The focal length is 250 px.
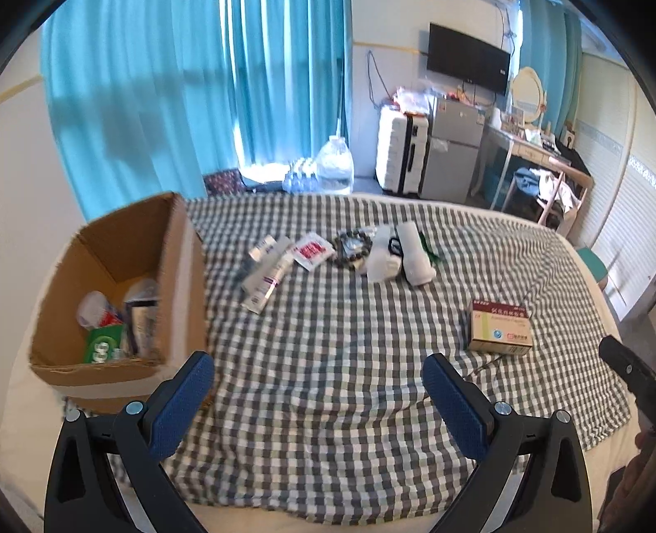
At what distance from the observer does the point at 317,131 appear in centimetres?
187.5

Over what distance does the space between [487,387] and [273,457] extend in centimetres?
28.3

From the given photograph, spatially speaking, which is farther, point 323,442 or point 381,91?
point 381,91

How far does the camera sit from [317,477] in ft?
0.651

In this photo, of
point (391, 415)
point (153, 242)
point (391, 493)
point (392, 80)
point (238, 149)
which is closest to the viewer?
point (391, 493)

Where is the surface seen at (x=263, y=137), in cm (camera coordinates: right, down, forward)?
(-53.0, -109.8, 191.5)

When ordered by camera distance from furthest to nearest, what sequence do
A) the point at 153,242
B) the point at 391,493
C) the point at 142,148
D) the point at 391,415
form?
the point at 142,148 → the point at 153,242 → the point at 391,415 → the point at 391,493

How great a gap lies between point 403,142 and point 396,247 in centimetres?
138.3

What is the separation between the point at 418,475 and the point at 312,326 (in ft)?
0.781

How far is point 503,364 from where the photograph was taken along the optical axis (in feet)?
0.936

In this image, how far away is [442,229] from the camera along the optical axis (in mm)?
459

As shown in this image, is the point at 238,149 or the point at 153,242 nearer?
the point at 153,242

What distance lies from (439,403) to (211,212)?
0.535 m

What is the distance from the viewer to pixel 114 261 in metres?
0.343

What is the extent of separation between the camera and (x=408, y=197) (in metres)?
1.782

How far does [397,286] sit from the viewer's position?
38.5 cm

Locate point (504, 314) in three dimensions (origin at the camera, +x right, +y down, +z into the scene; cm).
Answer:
(26.6, 6.8, 30.9)

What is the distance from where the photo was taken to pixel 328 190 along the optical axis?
1.612 metres

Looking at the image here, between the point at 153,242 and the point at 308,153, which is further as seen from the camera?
the point at 308,153

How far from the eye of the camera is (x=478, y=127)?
1.338m

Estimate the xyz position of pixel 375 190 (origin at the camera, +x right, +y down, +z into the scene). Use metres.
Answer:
(0.361, -0.572, 1.840)

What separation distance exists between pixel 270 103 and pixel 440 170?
1.400 meters

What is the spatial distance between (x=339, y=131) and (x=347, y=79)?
45.1 centimetres
